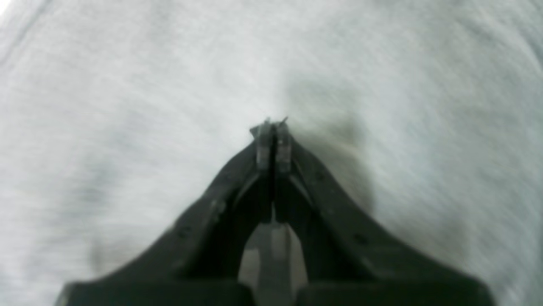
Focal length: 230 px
Could you estimate how far the spot at (521, 292) is from the camera? Roughly is fine.
Roughly 14 centimetres
Give the depth of the spot at (493, 50) relative to the camera. Roughly is fine.
Roughly 14 centimetres
What distance is the spot at (358, 103) from the camera at? Roughly is fine.
Roughly 13 centimetres
